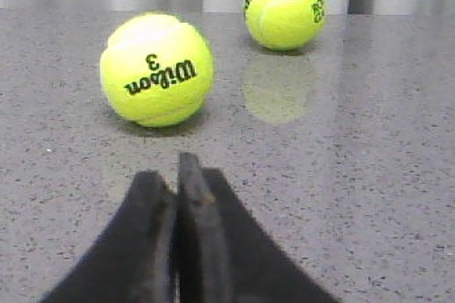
I'm curious how wide the tennis ball at (156, 67) is. Measure in meters. Number only.
Answer: 0.065
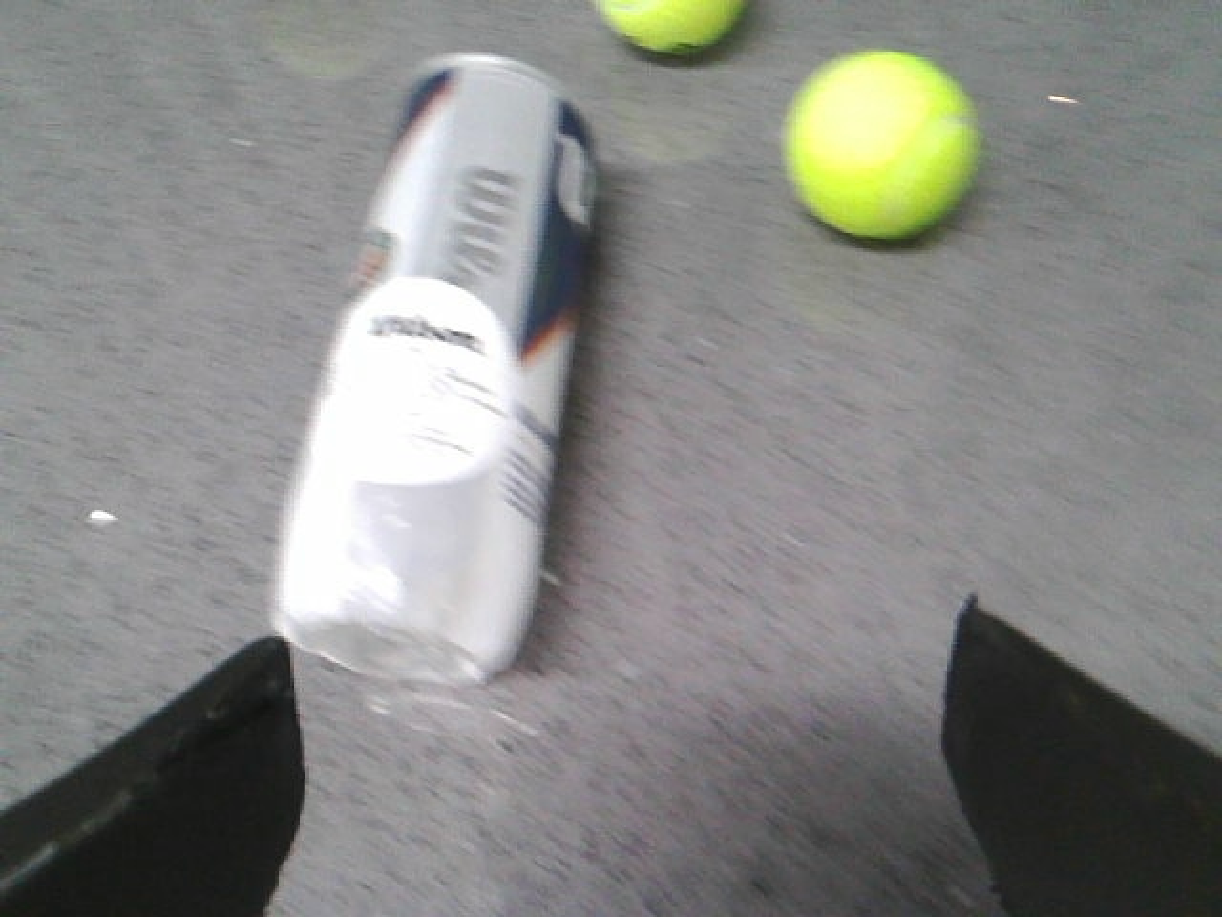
I'm curious how wide the can is. Measure in meters. Number only.
Answer: 0.075
